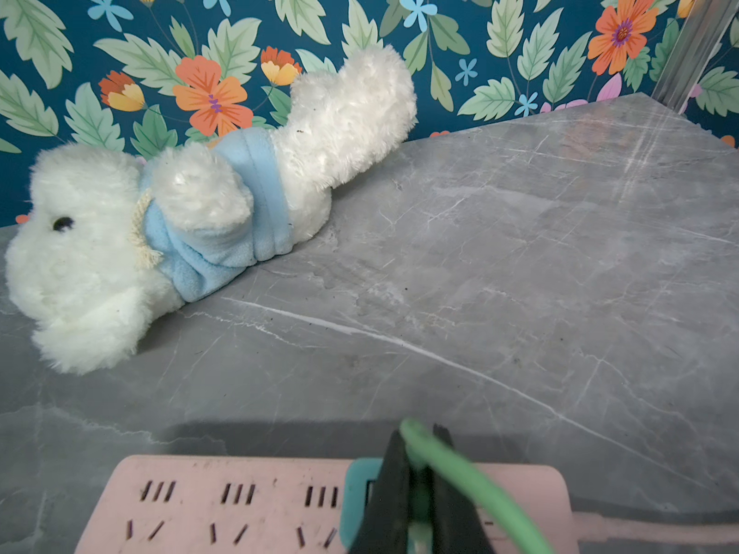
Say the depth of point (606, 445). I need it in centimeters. 16.1
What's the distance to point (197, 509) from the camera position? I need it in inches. 6.4
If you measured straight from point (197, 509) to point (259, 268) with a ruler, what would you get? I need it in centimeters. 17.0
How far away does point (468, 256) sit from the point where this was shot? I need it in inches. 10.2
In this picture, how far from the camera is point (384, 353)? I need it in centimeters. 22.1
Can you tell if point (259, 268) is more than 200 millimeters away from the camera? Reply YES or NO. YES.
